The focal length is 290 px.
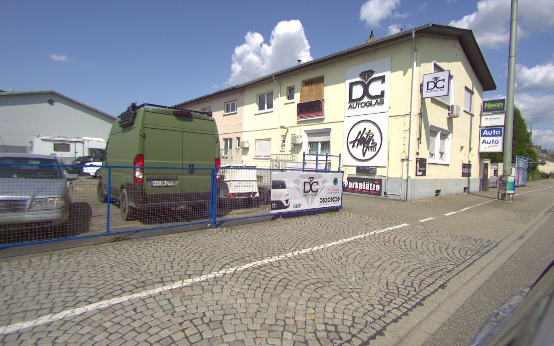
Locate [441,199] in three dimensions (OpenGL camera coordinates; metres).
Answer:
(7.70, -1.32, -13.14)

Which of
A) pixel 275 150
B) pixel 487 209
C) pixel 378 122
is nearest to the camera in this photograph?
pixel 487 209

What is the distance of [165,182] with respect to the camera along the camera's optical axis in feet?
21.0

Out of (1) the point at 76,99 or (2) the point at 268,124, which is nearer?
(2) the point at 268,124

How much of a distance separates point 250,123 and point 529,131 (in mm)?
56488

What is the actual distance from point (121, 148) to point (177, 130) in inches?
64.0

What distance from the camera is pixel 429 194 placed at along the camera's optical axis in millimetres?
13681

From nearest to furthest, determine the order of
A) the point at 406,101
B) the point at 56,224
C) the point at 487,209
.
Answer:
1. the point at 56,224
2. the point at 487,209
3. the point at 406,101

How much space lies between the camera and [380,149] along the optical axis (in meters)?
13.8

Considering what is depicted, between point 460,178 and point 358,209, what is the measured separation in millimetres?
10703

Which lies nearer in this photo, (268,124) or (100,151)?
(100,151)

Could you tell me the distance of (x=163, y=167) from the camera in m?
5.38

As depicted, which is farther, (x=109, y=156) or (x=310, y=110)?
(x=310, y=110)

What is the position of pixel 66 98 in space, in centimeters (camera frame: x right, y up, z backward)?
(-1997, 662, -2765)

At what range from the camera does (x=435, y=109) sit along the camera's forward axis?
45.5 feet

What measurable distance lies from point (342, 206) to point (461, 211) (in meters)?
4.34

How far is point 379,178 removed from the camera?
1393 centimetres

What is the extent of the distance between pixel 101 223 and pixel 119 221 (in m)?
0.35

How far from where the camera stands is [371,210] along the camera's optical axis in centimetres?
943

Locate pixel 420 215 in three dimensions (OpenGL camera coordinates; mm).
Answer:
(4635, -1399, -9030)

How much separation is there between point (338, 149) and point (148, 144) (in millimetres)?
11576

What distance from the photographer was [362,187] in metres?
14.6

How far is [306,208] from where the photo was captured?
807cm
